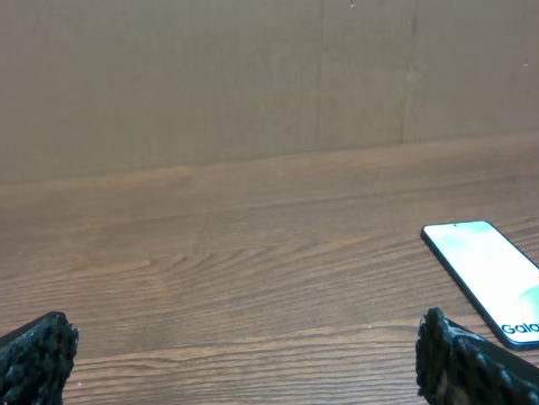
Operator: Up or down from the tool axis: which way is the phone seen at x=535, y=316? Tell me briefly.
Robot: It's down in the gripper's frame.
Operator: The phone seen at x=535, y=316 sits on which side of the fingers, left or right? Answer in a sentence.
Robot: To line up with the phone seen at x=535, y=316, the gripper must shift right.
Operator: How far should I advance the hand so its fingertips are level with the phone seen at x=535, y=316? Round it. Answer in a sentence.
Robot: Measured along the approach axis, the fingertips are short of the phone seen at x=535, y=316 by 15 centimeters.
